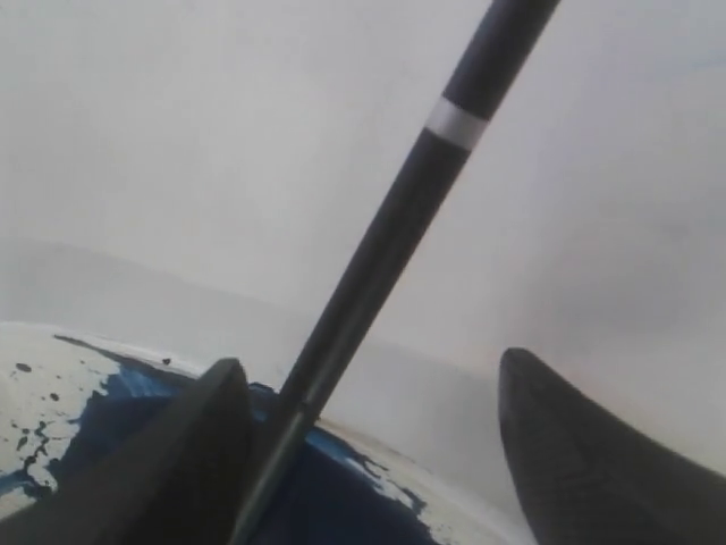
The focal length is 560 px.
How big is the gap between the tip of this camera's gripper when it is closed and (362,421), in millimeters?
46

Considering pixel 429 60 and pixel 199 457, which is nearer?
pixel 199 457

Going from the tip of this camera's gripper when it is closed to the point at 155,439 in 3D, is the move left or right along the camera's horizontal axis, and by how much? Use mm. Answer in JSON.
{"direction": "left", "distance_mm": 33}

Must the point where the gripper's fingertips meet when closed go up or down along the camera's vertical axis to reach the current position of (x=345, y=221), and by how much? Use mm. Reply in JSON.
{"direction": "up", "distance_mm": 41}

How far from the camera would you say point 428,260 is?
0.470 feet

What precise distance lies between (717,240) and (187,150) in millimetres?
138

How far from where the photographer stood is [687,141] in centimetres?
11.4

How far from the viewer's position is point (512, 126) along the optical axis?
0.419 ft

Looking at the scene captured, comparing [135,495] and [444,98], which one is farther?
[444,98]

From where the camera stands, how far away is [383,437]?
161 mm

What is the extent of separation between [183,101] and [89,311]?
0.088 meters

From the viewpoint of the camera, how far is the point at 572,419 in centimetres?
8.6

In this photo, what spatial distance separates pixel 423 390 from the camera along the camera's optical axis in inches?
5.99

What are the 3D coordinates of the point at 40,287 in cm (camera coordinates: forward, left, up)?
(20.9, 11.9, -1.4)

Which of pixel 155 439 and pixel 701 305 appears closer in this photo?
pixel 155 439

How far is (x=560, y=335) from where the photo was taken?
0.133m

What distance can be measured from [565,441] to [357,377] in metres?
0.082

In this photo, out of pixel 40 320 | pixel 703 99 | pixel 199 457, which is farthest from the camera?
pixel 40 320

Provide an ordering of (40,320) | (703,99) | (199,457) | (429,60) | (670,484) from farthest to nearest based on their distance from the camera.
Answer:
(40,320) → (429,60) → (703,99) → (199,457) → (670,484)

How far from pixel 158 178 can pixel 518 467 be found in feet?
0.430

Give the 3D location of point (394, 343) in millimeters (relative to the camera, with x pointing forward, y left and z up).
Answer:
(153, -9, -26)

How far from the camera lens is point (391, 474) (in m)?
0.148

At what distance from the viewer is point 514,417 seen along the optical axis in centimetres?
10.8

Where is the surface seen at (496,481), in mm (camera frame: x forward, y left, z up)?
(149, -36, -62)

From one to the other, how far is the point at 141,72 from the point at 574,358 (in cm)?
14.4

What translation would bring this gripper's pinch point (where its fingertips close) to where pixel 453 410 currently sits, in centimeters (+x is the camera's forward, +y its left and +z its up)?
(3.0, -2.3, -0.9)

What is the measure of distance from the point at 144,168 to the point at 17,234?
70 millimetres
